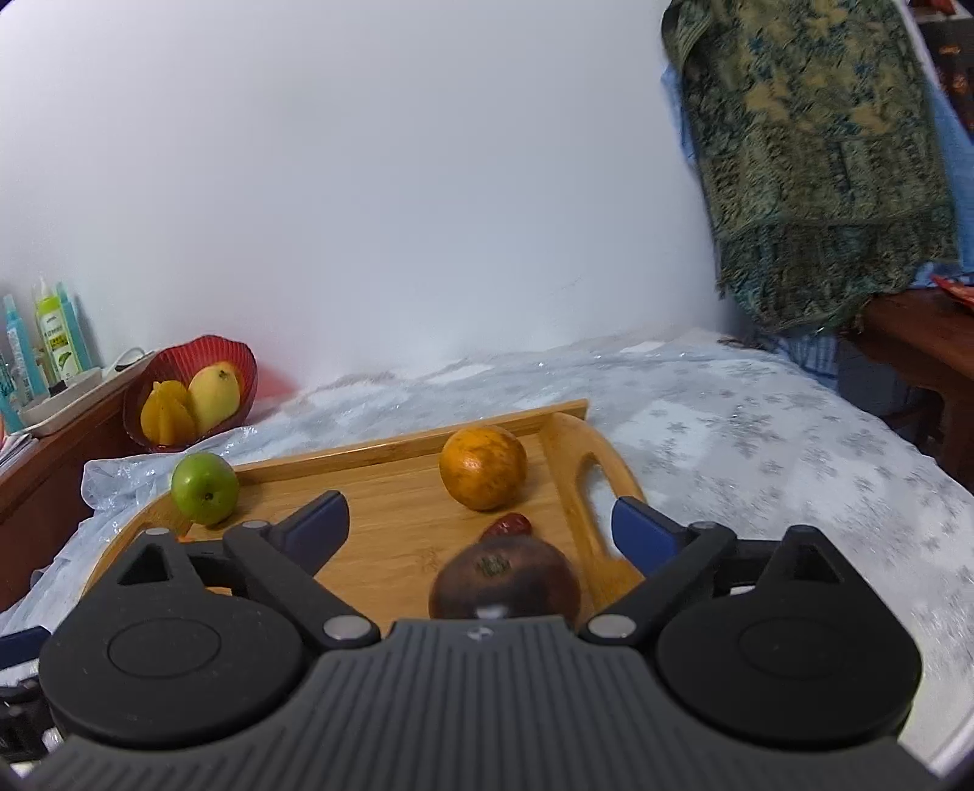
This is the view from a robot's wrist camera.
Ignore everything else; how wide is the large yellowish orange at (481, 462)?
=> 5.2 cm
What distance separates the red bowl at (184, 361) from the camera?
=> 59.7 cm
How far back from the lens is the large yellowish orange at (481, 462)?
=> 25.9 cm
